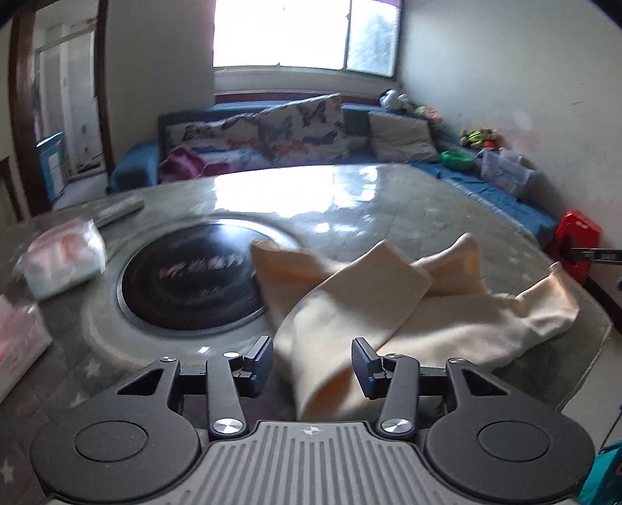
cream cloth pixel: (388, 310)
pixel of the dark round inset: (186, 283)
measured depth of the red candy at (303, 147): not in frame
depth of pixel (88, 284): 30.1 centimetres
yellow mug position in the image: yellow mug not visible
